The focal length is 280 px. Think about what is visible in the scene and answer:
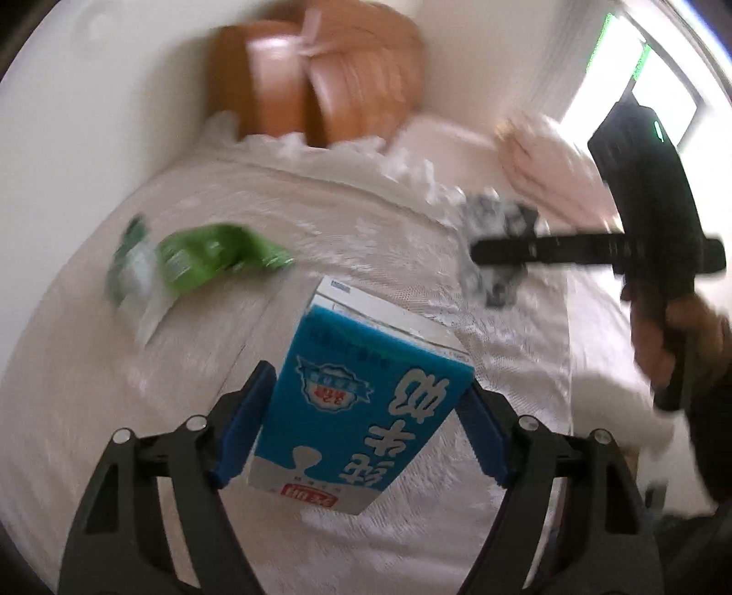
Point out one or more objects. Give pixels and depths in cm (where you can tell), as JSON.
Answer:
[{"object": "crumpled green wrapper", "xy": [201, 261], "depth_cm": 19.0}, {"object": "white lace cover", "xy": [228, 366]}, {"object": "pinkish pillow", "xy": [549, 169], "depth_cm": 92.2}, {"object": "pack", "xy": [500, 290], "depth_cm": 17.4}]

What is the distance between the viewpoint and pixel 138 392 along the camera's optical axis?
15.2 cm

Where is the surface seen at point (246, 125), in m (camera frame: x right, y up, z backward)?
(-0.169, 0.260, -0.337)

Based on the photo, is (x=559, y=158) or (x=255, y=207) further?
(x=559, y=158)

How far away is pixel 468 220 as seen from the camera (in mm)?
178

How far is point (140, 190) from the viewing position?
10.84 inches

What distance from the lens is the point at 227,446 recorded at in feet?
0.223

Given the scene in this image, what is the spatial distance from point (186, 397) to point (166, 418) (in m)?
0.023

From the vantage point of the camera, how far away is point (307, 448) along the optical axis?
0.332 ft

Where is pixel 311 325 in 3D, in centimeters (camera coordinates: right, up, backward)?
(-1.6, -0.8, -9.1)

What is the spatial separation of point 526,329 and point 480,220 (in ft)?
0.443

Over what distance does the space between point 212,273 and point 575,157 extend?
1.395 metres

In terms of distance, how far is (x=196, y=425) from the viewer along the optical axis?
7.2cm

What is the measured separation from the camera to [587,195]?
913 millimetres

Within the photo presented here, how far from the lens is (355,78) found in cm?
50.2

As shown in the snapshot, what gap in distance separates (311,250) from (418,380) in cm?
17.6

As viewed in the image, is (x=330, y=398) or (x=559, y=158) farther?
(x=559, y=158)

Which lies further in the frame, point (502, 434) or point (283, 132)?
point (283, 132)
